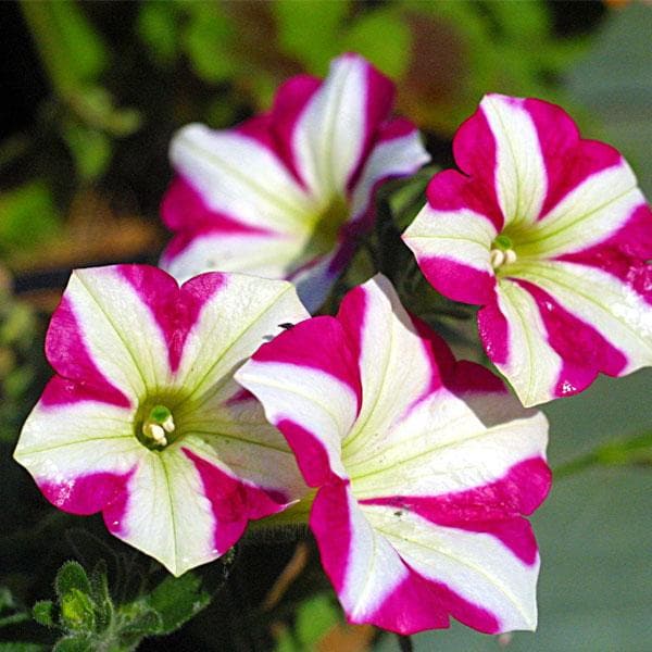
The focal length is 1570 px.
Estimate the physical length of the flower petal seen at [442, 450] from the picture. No need to be exact.
=> Somewhere around 3 cm.
Give an estimate of the overall length of the pink and white petunia seen at [409, 468]. No need to be exact.
=> Looks like 6 cm.
Using depth, how far is the white petal seen at [239, 178] from the pink and white petunia seen at [409, 468]? No need to be exact.
=> Close to 9 cm.
Checking: how far is the white petal seen at [239, 178] from my camera right now? No need to be exact.
=> Around 32 cm.
